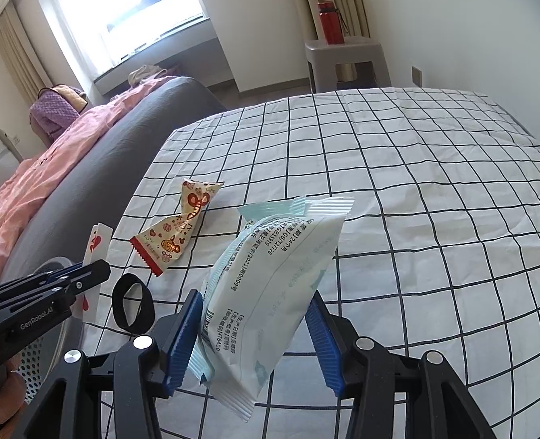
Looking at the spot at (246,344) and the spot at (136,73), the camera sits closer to the spot at (246,344).
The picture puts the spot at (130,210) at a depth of 31.1 cm.
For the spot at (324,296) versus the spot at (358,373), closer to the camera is the spot at (358,373).
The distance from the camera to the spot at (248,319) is 9.8 cm.
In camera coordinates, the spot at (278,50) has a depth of 153.0 cm.
